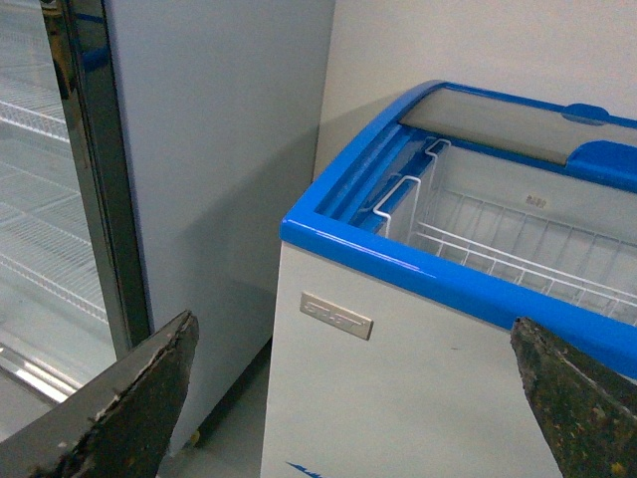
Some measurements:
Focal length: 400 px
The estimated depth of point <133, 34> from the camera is 15.5 inches.
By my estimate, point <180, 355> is 3.5 inches from the camera.
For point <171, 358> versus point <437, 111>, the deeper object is point <437, 111>.
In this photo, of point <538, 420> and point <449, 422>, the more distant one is point <449, 422>.
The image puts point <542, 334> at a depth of 3.5 inches.
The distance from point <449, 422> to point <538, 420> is 11.9 inches.
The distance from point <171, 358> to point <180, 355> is 0.2 inches.
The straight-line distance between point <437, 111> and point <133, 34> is 15.9 inches.
